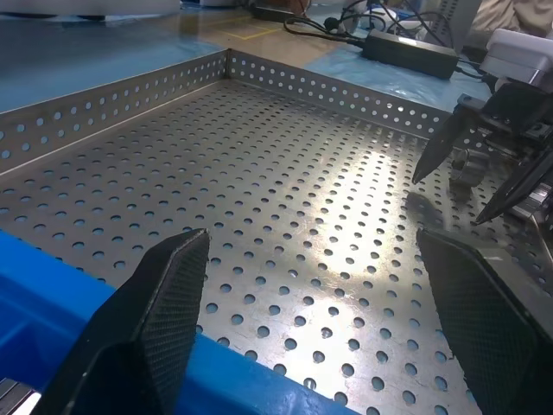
> What's the range from the camera to the point at (262,21)?
90.6 cm
> what is distance between the point at (388,133) and the point at (276,231)
26.2 cm
> Is the point at (178,12) out past 54 cm from the camera? Return a boolean.
True
> whether the point at (536,296) is farther from the viewer than the point at (196,81)
Return a boolean.
False
> Is the point at (83,101) less than 54 cm out from the lens? Return a boolean.
True
> i need the depth for the point at (388,133)
42.4 cm
> is the point at (276,231) closer than 10 cm to the camera
Return a boolean.
False
